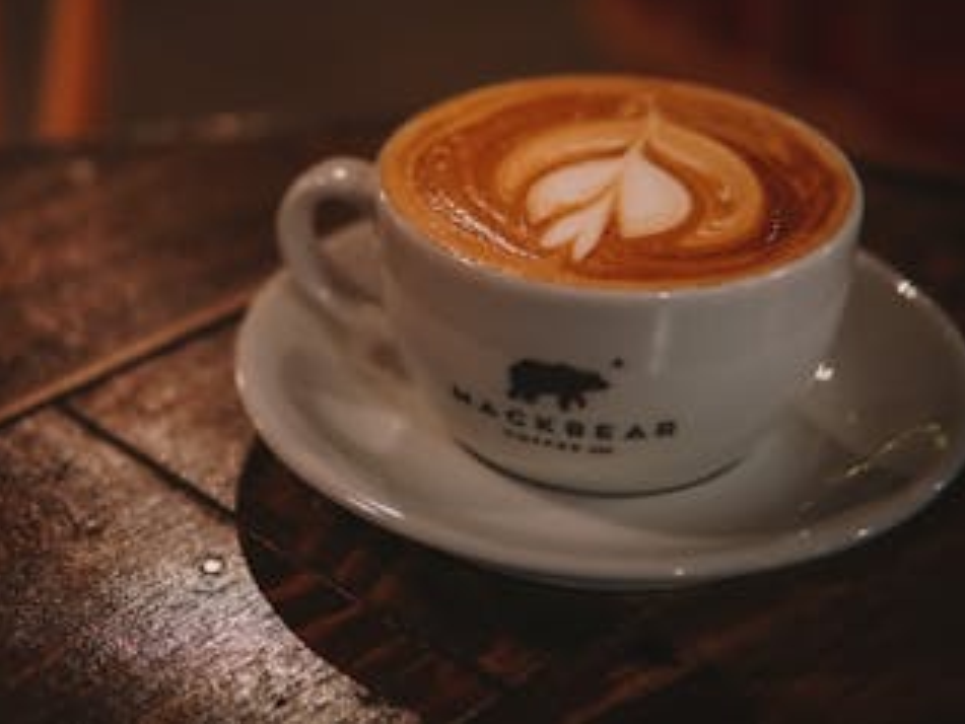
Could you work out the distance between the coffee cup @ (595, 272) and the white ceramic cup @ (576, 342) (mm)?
15 mm
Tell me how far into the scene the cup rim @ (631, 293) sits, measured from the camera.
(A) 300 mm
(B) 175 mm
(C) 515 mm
C
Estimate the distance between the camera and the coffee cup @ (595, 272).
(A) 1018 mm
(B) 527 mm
B
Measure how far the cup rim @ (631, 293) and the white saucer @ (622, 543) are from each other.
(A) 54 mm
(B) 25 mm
A
